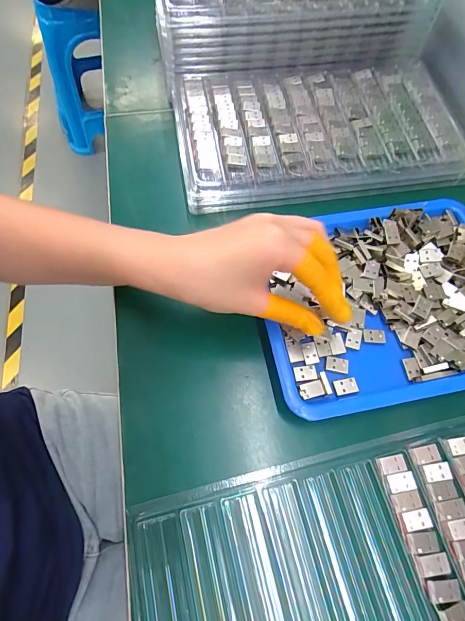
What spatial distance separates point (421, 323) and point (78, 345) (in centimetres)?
120.4

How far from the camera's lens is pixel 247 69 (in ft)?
1.376

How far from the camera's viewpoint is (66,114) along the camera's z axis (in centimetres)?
144.7

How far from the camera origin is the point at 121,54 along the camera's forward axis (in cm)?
66.5

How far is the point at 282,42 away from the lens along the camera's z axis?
1.315 ft

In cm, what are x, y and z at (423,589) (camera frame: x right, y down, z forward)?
(12.3, 18.0, 23.4)

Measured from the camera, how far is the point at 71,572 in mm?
361

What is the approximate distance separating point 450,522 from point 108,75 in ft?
2.894

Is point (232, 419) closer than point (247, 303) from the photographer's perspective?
No

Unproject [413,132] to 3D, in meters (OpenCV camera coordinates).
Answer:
(0.190, -0.186, 0.386)

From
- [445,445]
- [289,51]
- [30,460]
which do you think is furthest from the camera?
[289,51]

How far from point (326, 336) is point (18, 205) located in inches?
10.84

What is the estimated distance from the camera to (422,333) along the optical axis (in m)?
0.301

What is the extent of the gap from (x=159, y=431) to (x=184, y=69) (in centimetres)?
38.2

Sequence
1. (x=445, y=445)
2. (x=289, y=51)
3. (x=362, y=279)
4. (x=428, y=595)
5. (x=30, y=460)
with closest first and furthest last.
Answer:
1. (x=428, y=595)
2. (x=445, y=445)
3. (x=362, y=279)
4. (x=30, y=460)
5. (x=289, y=51)

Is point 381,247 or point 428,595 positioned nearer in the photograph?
point 428,595

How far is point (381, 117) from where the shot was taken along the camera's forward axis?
0.393m

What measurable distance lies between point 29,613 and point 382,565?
0.948ft

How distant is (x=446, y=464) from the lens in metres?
0.264

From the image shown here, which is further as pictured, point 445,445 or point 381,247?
point 381,247

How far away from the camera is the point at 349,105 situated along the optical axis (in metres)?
0.398

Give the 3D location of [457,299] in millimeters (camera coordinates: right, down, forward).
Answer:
(189, -9, 308)

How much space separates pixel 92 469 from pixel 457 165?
0.509 meters
